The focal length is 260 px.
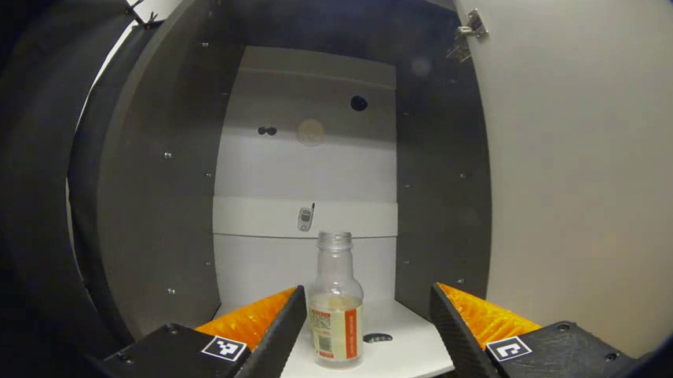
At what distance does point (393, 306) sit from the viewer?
1.482 ft

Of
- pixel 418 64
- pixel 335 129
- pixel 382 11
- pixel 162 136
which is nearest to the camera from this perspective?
pixel 162 136

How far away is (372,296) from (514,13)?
0.586 metres

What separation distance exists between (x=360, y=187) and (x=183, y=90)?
356mm

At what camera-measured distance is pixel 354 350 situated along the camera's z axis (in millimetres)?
245

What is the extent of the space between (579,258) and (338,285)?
23.2cm

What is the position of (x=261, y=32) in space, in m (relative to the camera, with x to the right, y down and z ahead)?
(-0.162, -0.338, 0.387)

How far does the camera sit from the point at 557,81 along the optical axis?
0.137 meters

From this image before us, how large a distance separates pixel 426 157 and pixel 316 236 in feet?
0.824

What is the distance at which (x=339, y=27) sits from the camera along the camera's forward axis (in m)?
0.364

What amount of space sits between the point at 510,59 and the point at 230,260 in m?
0.542

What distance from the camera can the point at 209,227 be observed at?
389 mm

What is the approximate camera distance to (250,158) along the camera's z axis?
44.1 centimetres

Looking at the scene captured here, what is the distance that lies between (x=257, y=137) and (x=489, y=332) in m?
0.460

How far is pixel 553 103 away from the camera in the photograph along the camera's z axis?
0.484 ft

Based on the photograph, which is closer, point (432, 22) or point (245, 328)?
point (245, 328)

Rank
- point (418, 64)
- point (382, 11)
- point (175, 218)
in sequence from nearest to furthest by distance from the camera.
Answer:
point (175, 218), point (382, 11), point (418, 64)

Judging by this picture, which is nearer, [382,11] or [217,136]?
[382,11]

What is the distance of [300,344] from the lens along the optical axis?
1.004 feet

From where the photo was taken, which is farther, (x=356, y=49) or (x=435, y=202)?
(x=356, y=49)

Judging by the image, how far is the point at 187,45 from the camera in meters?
0.195

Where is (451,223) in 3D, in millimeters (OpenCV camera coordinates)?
(149, 55, 305)

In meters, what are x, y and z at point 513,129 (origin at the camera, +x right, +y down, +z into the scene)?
(0.175, -0.066, 0.198)
